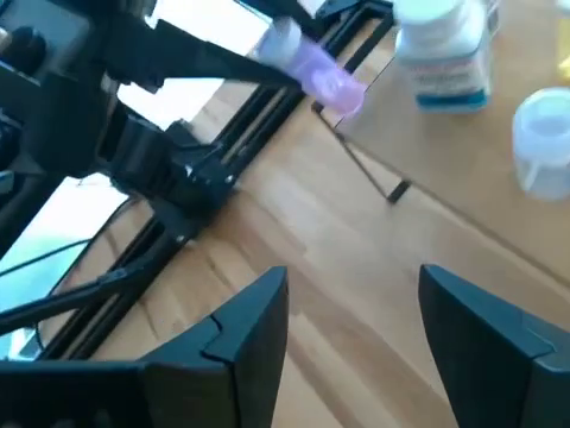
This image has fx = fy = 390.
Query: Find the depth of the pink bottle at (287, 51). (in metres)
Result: 0.217 m
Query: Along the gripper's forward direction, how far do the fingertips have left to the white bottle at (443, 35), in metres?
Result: 0.129 m
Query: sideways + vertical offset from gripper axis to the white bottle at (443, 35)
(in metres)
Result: 0.054 m right, 0.074 m up
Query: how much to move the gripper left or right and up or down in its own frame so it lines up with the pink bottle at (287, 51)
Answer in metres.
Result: 0.030 m left, 0.066 m up
